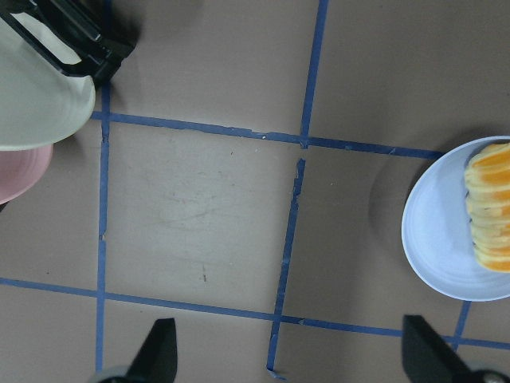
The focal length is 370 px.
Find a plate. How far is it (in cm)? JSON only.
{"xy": [436, 233], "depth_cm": 46.5}
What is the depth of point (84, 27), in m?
0.36
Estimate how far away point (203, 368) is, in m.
0.54
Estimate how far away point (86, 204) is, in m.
0.48
